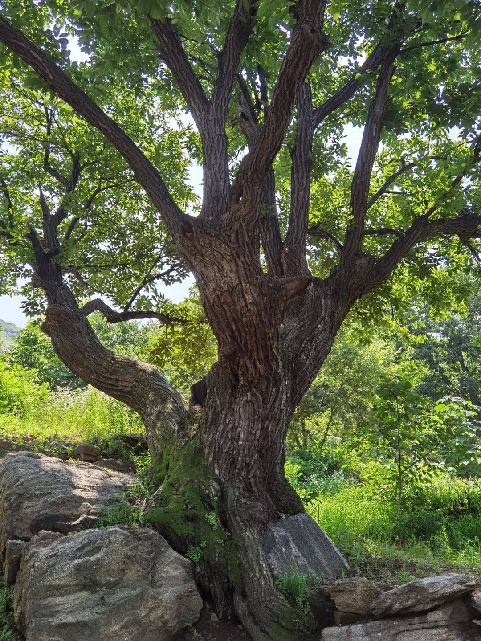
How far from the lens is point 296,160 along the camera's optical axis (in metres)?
5.50

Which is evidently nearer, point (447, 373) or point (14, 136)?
point (14, 136)

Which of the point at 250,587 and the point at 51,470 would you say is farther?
the point at 51,470

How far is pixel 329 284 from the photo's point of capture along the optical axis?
17.3 ft

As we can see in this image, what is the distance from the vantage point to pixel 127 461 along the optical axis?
6.59 meters

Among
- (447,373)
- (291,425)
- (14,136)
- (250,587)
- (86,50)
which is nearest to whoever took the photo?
(250,587)

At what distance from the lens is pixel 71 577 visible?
262 centimetres

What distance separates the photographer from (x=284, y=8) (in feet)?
10.9

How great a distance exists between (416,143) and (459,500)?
5937 millimetres

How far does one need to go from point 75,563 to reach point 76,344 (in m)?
3.08

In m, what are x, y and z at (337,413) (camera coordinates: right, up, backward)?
(2.98, -2.85, -12.74)

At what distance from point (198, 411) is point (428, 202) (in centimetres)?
461

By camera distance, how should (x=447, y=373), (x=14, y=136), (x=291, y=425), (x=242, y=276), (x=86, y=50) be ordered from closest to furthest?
(x=242, y=276) → (x=86, y=50) → (x=14, y=136) → (x=291, y=425) → (x=447, y=373)

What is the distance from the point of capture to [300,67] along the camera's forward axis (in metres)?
3.23

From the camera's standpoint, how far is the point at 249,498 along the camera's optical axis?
351 centimetres

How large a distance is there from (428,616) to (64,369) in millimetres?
22770

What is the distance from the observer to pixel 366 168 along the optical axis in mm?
5137

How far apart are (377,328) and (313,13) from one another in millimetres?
6474

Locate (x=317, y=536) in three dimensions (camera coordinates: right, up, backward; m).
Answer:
(0.64, -1.80, -3.45)

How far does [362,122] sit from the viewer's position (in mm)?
6348

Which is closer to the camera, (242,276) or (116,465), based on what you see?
(242,276)

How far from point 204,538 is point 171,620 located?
23.4 inches

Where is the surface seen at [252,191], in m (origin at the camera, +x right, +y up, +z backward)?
(0.11, 1.16, -3.72)
